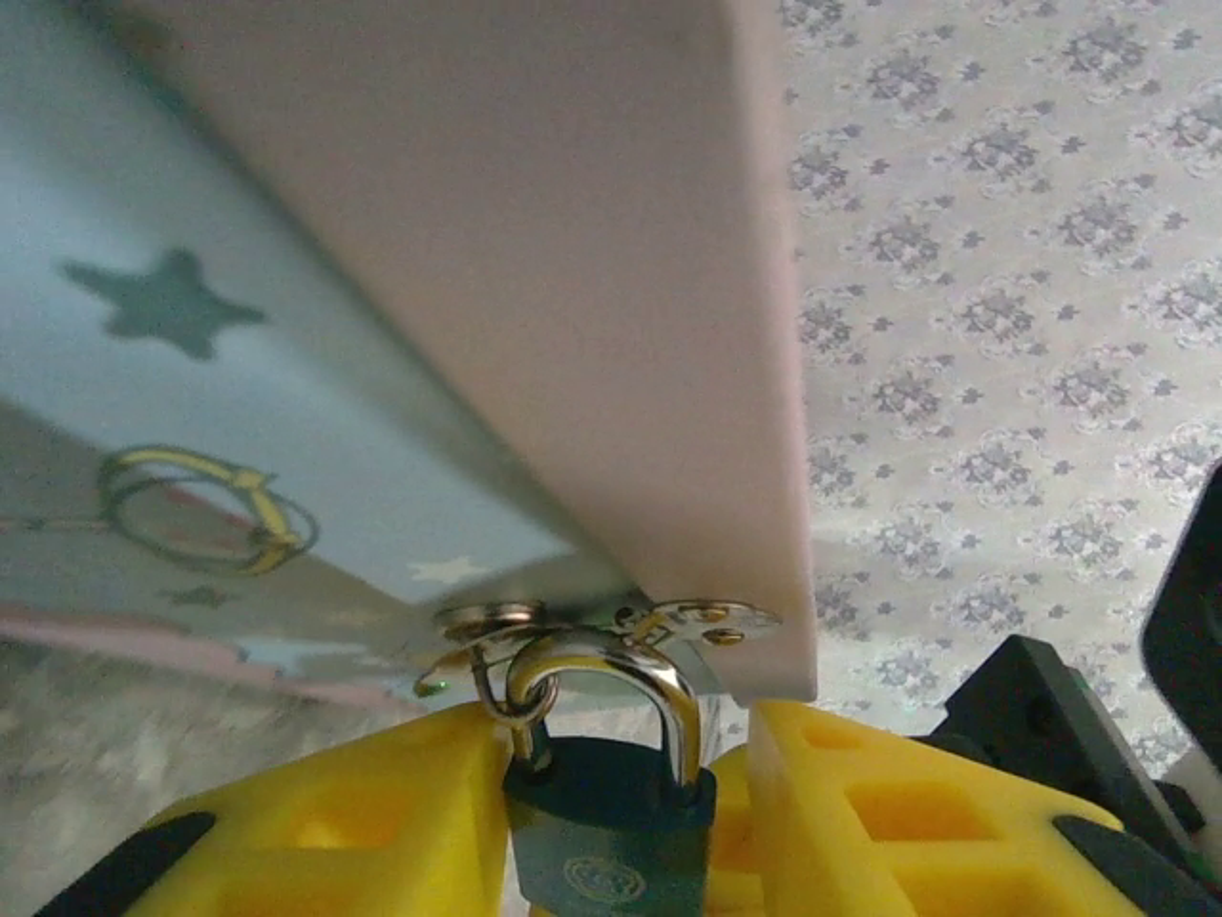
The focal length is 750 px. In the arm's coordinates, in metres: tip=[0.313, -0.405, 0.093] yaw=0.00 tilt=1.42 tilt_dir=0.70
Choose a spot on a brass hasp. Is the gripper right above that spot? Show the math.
Brass hasp: at (640, 621)
Spot straight below the gripper: (124, 719)
Gap right in the image ≈ -0.011 m (measured in the arm's xy plane; from this camera angle, the point appears right of the landing spot)
Gap up in the image ≈ 0.013 m
Image right, in the arm's axes = (cos(yaw), sin(yaw)) = (cos(0.00), sin(0.00)) = (1.000, 0.000)
Image up, in the arm's axes = (-sin(yaw), cos(yaw)) = (0.000, 1.000)
Move = gap right * image right + gap up * image up = -0.011 * (1.000, 0.000) + 0.013 * (0.000, 1.000) = (-0.011, 0.013) m
Goal = tip + move = (0.313, -0.405) + (-0.011, 0.013) = (0.302, -0.392) m
Distance to move = sqrt((-0.011)^2 + 0.013^2) = 0.017 m
Lined up (within 0.02 m)? 0.017 < 0.02, so yes
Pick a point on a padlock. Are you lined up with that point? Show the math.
Padlock: at (608, 830)
Spot straight below the gripper: (124, 719)
Gap right in the image ≈ -0.012 m (measured in the arm's xy plane; from this camera angle, the point appears right of the landing spot)
Gap up in the image ≈ -0.008 m
Image right, in the arm's axes = (cos(yaw), sin(yaw)) = (cos(0.00), sin(0.00)) = (1.000, 0.000)
Image up, in the arm's axes = (-sin(yaw), cos(yaw)) = (0.000, 1.000)
Move = gap right * image right + gap up * image up = -0.012 * (1.000, 0.000) + (-0.008) * (0.000, 1.000) = (-0.012, -0.008) m
Goal = tip + move = (0.313, -0.405) + (-0.012, -0.008) = (0.301, -0.413) m
Distance to move = sqrt((-0.012)^2 + (-0.008)^2) = 0.014 m
Lined up (within 0.02 m)? 0.014 < 0.02, so yes
